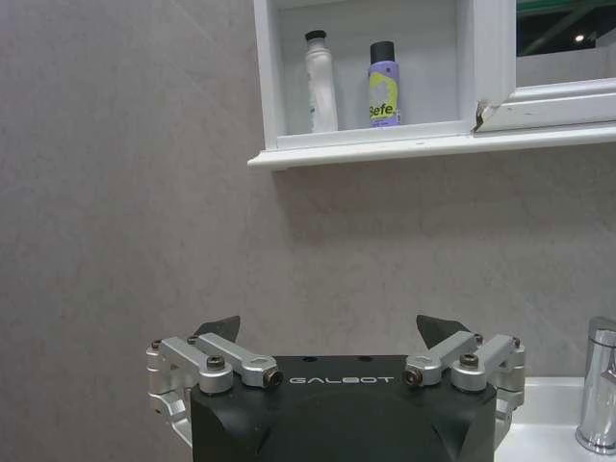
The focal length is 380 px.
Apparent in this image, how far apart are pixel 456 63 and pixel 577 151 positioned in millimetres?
224

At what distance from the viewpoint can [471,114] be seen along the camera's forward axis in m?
0.49

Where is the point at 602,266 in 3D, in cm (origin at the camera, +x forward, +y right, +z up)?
(57.9, 45.2, -4.5)

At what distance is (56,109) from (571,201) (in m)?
0.87

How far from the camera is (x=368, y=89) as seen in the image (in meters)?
0.54

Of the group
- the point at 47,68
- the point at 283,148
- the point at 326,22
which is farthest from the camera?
the point at 47,68

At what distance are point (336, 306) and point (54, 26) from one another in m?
0.68

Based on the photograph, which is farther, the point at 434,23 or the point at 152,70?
the point at 152,70

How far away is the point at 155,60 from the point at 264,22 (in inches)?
9.31

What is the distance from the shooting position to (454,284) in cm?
61.5

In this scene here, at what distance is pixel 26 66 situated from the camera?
0.66 meters

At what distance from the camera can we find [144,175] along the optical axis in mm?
664

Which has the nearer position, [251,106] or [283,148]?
[283,148]

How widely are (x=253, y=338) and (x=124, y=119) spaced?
0.45 meters

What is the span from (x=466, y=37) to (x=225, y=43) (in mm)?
368

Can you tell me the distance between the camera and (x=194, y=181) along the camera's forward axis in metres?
0.66

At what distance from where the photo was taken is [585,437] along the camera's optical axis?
1.798 feet

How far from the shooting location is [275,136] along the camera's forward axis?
525mm

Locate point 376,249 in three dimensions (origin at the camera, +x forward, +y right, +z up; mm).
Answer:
(626, 111, -21)

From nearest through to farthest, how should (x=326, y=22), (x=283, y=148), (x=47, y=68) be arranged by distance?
(x=283, y=148) < (x=326, y=22) < (x=47, y=68)

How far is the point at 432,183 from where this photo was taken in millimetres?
598

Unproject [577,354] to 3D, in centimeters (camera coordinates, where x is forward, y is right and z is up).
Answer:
(60.4, 43.1, -19.0)
